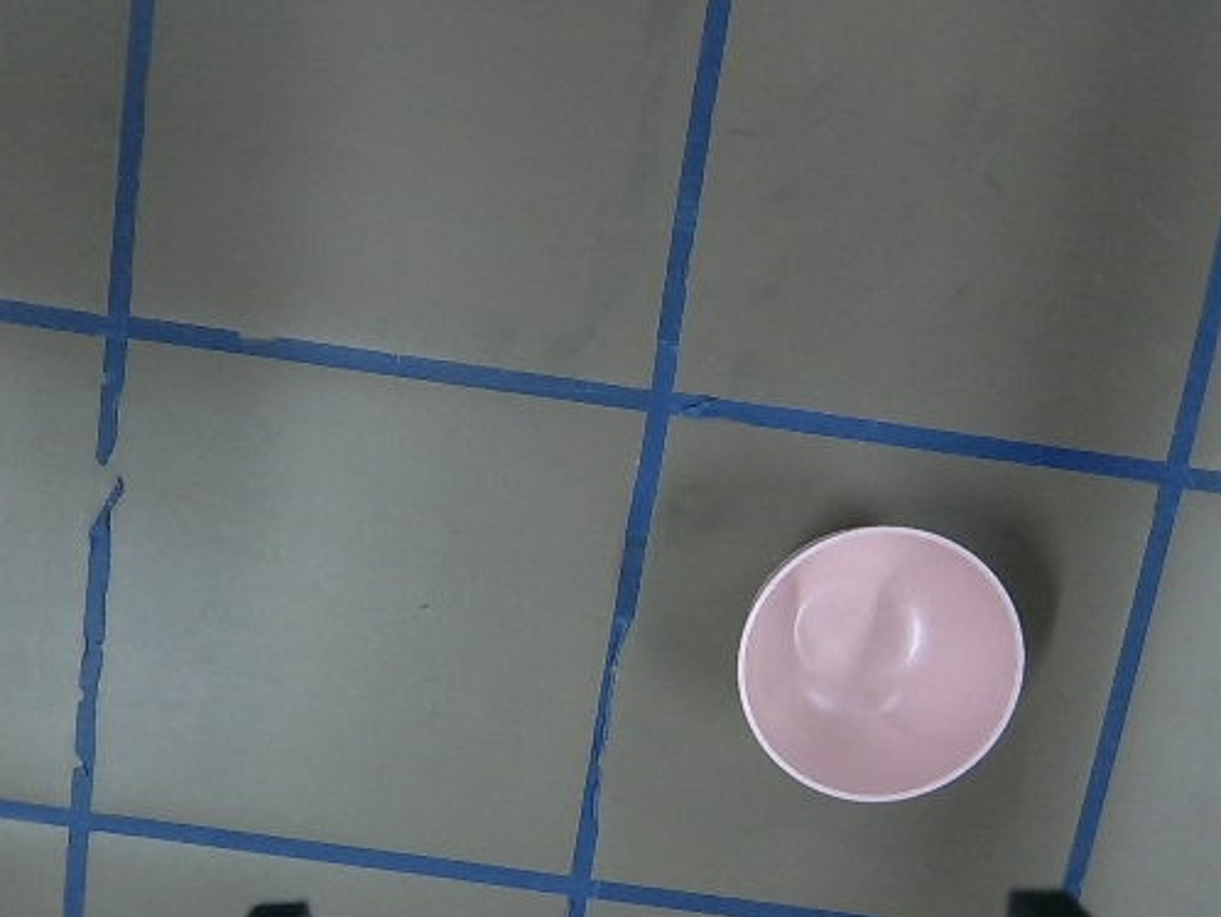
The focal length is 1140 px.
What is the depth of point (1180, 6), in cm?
47.5
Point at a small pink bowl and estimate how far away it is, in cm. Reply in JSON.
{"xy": [883, 638], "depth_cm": 52.8}
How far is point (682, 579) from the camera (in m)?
0.528
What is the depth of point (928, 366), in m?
0.507
